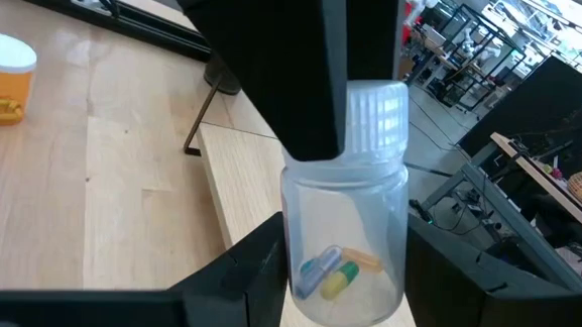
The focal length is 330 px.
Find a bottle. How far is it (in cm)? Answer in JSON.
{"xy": [345, 191], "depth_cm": 7.8}
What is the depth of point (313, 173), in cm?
7.7
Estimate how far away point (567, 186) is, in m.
2.072
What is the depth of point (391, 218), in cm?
8.3
